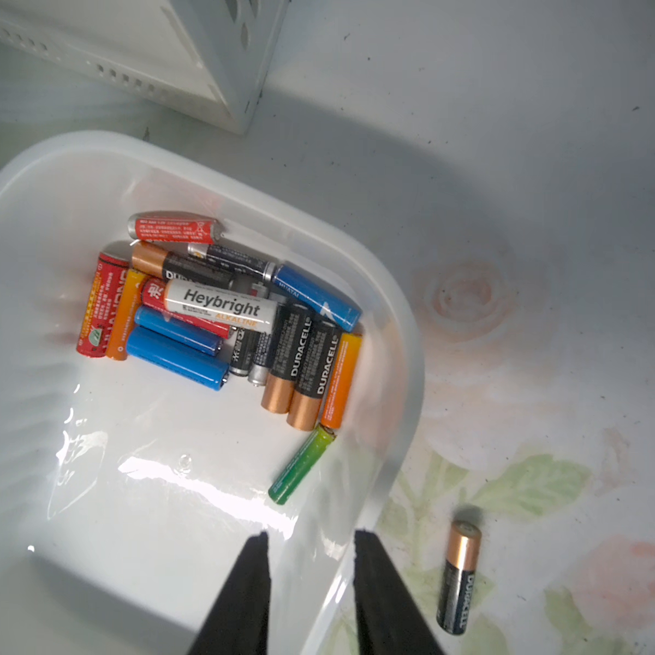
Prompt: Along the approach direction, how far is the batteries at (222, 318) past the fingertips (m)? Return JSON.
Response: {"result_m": 0.087}

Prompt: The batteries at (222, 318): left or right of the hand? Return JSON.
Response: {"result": "left"}

